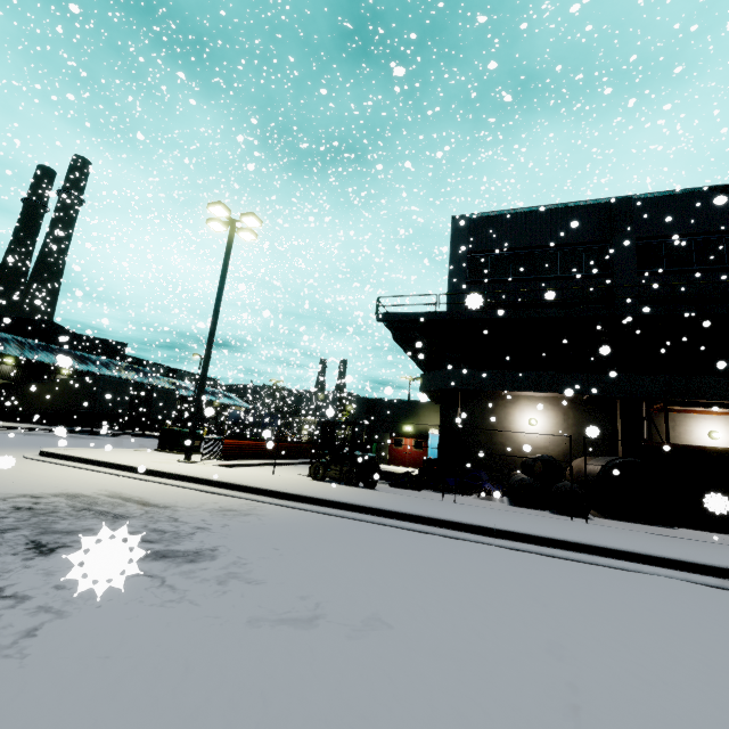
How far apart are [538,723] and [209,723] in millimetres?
2045

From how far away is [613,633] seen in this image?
12.3 feet

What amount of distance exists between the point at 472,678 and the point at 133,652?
2512 millimetres

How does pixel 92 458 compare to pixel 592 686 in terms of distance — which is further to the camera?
pixel 92 458

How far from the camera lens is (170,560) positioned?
443 cm

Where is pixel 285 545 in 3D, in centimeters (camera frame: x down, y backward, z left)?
(276, -557, 121)

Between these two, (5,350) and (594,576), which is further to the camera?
(5,350)

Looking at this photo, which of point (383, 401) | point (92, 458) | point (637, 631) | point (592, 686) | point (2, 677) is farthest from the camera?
point (383, 401)

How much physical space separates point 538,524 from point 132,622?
310 inches

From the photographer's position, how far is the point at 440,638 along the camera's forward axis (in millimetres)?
3289

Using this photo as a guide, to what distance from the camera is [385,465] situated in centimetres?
2744

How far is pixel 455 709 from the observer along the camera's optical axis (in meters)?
2.40

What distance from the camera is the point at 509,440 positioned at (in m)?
18.0

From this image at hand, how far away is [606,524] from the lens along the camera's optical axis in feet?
33.4

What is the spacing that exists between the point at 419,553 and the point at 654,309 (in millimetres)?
14431

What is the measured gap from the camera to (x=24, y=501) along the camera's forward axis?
653cm

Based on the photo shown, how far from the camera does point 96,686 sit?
2.28m

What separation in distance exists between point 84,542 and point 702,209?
24.9 m

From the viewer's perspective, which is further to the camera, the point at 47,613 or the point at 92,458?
the point at 92,458

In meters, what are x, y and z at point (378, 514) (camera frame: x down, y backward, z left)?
(3.32, -8.09, -0.32)

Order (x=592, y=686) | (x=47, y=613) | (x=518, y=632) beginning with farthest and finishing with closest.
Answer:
(x=518, y=632) > (x=47, y=613) > (x=592, y=686)

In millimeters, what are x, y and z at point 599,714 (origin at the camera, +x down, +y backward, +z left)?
(2399, -2496, -1611)

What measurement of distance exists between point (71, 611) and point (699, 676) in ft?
17.7
